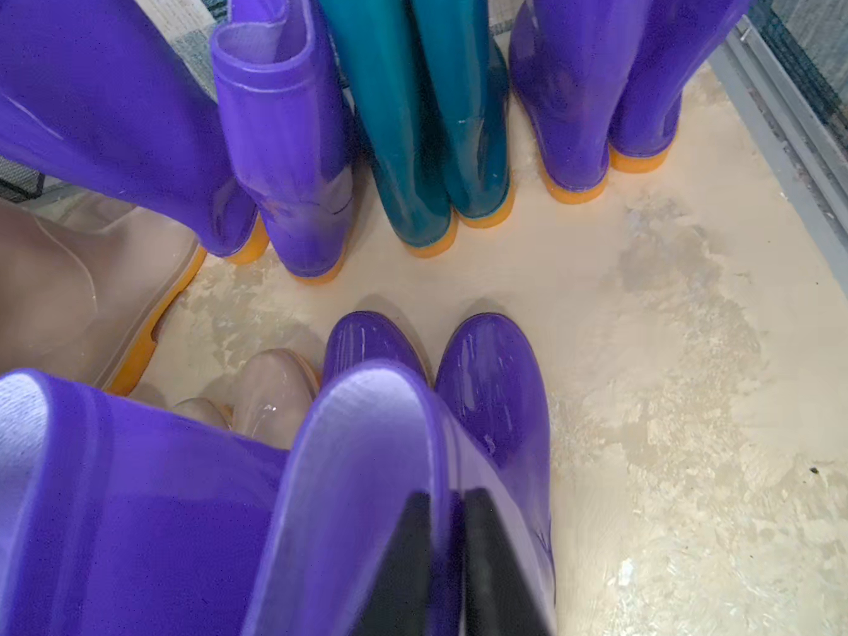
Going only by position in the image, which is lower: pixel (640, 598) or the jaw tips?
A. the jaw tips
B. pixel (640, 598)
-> B. pixel (640, 598)
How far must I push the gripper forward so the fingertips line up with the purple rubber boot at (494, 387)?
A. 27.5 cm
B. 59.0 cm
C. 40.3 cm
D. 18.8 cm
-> D. 18.8 cm
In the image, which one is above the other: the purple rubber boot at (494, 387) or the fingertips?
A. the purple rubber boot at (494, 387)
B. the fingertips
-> A. the purple rubber boot at (494, 387)
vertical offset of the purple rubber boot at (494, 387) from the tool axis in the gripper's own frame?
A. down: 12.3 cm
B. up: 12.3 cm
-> A. down: 12.3 cm
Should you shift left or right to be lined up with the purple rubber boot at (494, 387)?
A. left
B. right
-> B. right
